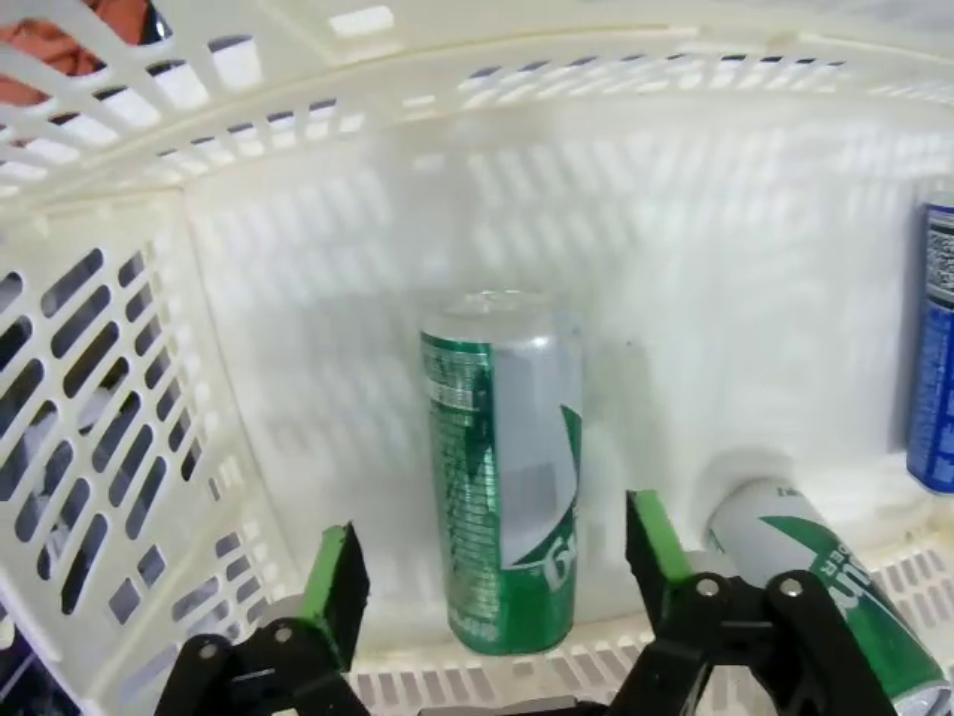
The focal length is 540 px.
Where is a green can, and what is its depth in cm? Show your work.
Pixel: (500, 464)
Opposite edges: (432, 479), (581, 464)
Size in the image = √((581 - 432)² + (479 - 464)²) = 150 px
Real size ≈ 4.7 cm
Depth = focal length · real size / size in the image = 540 · 4.7 / 150 = 16.9 cm
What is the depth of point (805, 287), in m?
0.19
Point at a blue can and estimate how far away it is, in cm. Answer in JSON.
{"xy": [938, 360], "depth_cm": 17.4}
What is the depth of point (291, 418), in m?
0.21
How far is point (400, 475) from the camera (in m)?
0.22
